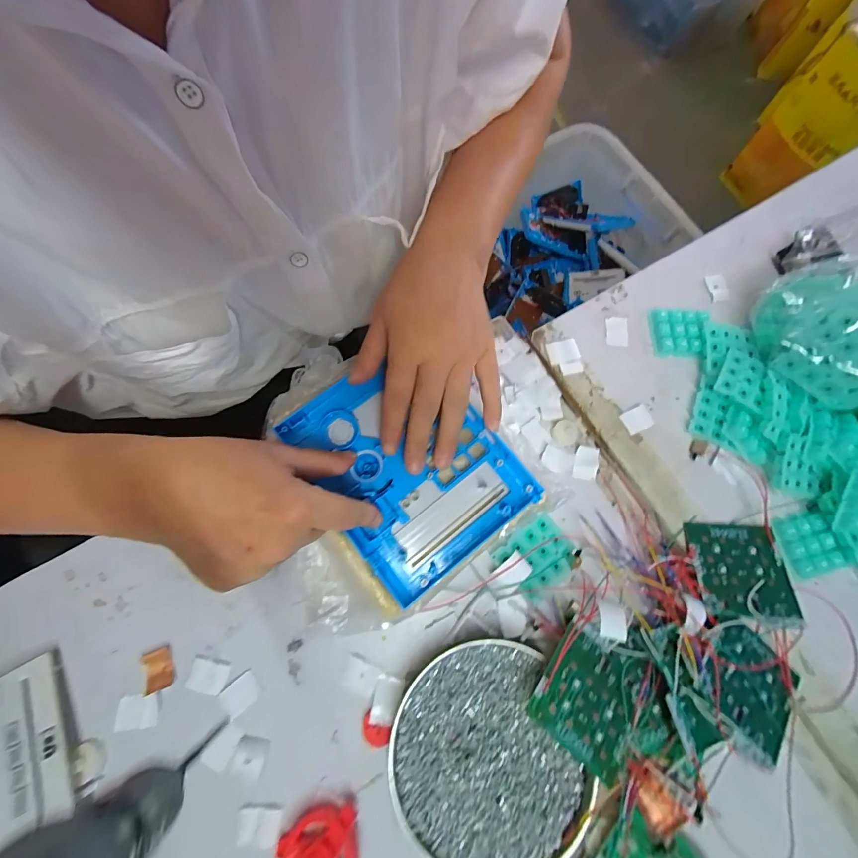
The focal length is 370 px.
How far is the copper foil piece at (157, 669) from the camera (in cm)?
26.9
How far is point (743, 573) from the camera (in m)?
0.284
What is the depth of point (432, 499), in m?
0.274
